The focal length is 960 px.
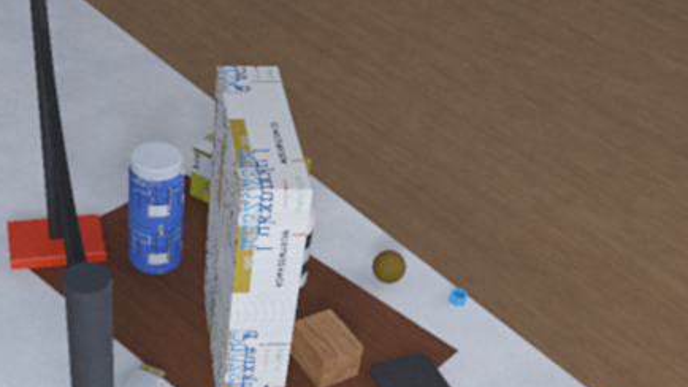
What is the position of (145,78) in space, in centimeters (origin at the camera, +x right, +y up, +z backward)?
(-30.1, 17.4, -144.8)

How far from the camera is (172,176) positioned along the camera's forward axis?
101.9 cm

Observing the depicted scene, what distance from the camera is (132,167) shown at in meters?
1.019

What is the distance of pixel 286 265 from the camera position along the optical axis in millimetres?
812

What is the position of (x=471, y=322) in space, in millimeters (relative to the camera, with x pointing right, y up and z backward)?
(144, -147, -1104)

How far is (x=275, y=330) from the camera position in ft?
2.808

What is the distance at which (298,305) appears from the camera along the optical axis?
1.085 m

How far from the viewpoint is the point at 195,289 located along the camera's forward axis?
3.551ft

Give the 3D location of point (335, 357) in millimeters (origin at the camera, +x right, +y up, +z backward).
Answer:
(-9, -166, -968)

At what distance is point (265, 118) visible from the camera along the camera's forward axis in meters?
0.847

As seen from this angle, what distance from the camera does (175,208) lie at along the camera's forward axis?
3.429 ft

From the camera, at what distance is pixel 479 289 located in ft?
7.073
